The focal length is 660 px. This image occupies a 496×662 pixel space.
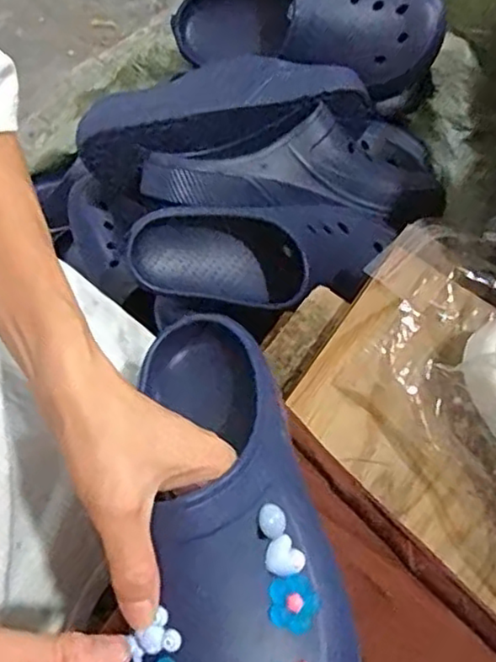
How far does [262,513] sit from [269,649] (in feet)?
0.190

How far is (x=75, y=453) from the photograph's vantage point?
0.284 m

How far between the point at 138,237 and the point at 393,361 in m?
0.275

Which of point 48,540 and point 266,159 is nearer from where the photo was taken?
point 48,540

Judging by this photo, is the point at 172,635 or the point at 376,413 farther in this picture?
the point at 376,413

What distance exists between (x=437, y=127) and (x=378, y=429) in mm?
616

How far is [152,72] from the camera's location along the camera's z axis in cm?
94.7

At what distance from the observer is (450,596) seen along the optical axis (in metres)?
0.393

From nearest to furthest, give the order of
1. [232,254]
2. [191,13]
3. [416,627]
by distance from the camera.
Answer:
1. [416,627]
2. [232,254]
3. [191,13]

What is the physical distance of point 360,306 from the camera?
45.7 centimetres

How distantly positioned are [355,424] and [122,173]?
1.301 ft

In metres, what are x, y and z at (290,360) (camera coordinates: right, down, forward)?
(0.030, 0.021, 0.471)

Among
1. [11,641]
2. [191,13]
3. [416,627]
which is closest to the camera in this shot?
[11,641]

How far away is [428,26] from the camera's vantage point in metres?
0.716

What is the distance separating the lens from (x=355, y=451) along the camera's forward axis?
419mm

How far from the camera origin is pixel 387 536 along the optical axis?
39.8 cm

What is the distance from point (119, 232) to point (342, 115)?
303 millimetres

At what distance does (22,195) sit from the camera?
0.358 m

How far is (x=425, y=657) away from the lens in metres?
0.387

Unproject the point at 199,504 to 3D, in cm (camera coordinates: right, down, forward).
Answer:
(-2.2, 7.7, 29.6)

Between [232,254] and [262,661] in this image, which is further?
[232,254]

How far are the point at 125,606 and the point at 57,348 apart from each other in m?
0.120

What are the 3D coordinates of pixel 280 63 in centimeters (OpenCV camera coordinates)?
(3.4, -27.9, 69.2)
